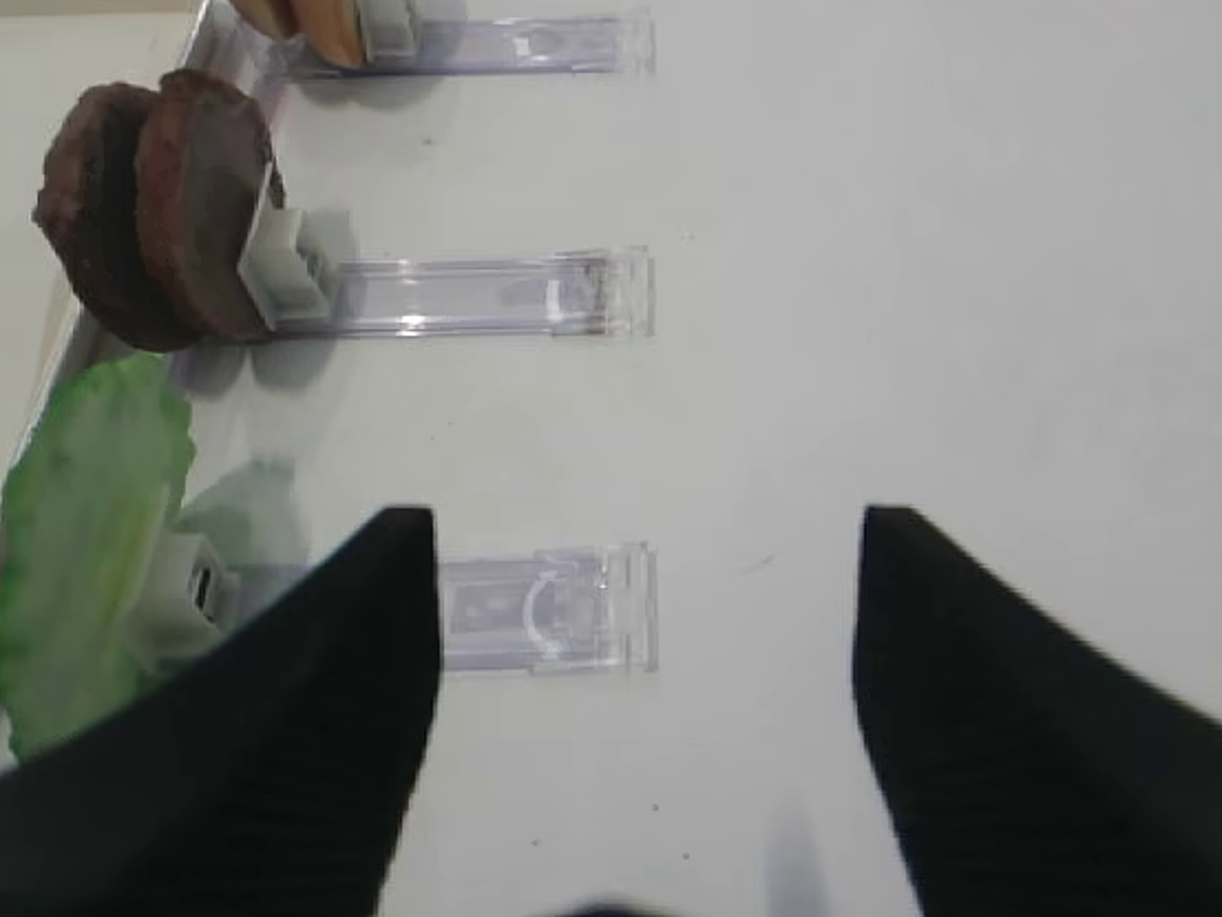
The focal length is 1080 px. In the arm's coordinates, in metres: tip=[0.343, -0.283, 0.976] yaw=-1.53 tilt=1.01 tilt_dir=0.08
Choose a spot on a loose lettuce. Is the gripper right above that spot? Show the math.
Loose lettuce: at (80, 522)
Going straight down, the gripper lands at: (677, 892)
Gap right in the picture: about -0.131 m
Gap up in the picture: about 0.060 m
Picture right, in the arm's axes = (cos(yaw), sin(yaw)) = (cos(-1.53), sin(-1.53)) = (0.041, -0.999)
Picture up, in the arm's axes = (-sin(yaw), cos(yaw)) = (0.999, 0.041)
Move = gap right * picture right + gap up * picture up = -0.131 * (0.041, -0.999) + 0.060 * (0.999, 0.041) = (0.055, 0.133) m
Goal = tip + move = (0.343, -0.283) + (0.055, 0.133) = (0.398, -0.150) m
Distance to move = sqrt(0.055^2 + 0.133^2) = 0.144 m
Lined up (within 0.02 m)? 0.144 >= 0.02, so no
